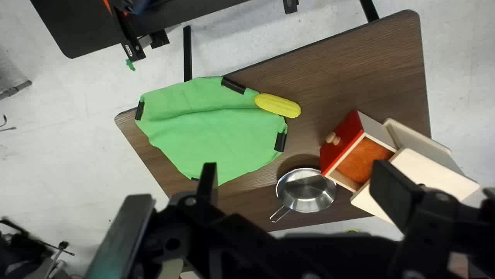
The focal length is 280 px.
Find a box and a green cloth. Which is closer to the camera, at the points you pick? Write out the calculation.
Box: at (432, 174), depth ≈ 39.8 cm
Green cloth: at (215, 133), depth ≈ 63.2 cm
Comparison: 39.8 < 63.2
Answer: box
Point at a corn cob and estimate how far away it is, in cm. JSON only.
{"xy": [277, 105], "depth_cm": 55.3}
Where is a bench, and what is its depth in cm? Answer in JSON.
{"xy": [367, 65], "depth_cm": 50.5}
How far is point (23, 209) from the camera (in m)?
2.11
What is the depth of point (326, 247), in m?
0.09
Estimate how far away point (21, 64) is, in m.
1.43
